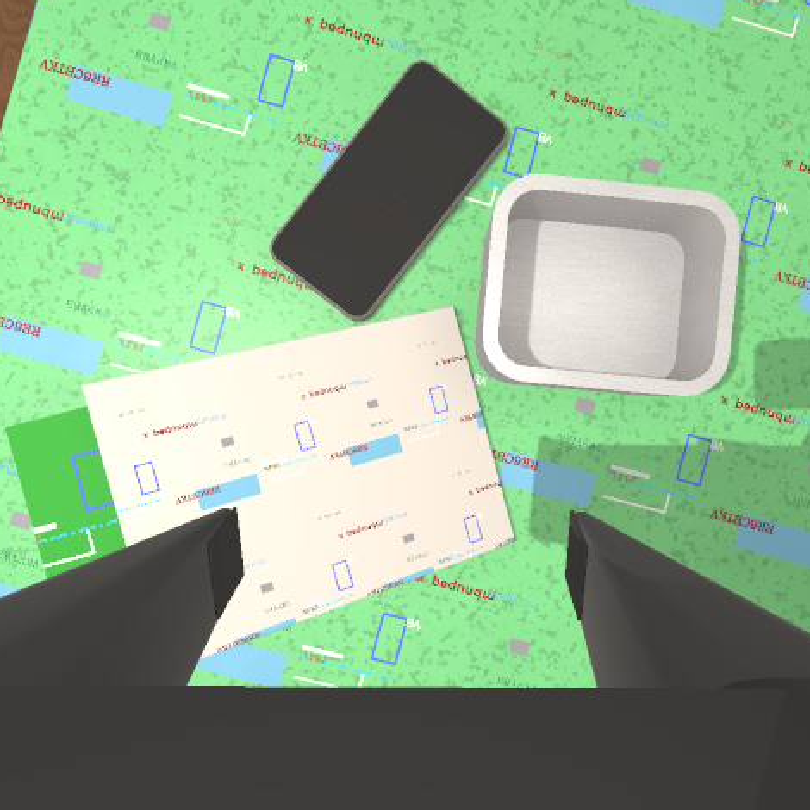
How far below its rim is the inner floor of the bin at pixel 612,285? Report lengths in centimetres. 5.0 centimeters.
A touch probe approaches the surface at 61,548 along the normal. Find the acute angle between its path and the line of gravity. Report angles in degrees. 0 degrees.
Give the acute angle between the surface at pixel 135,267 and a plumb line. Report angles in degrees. 90 degrees.
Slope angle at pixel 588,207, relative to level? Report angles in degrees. 90 degrees.
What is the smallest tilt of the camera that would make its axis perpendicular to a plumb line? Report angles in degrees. 87 degrees.
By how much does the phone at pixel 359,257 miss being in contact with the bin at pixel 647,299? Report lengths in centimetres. 2.2 centimeters.
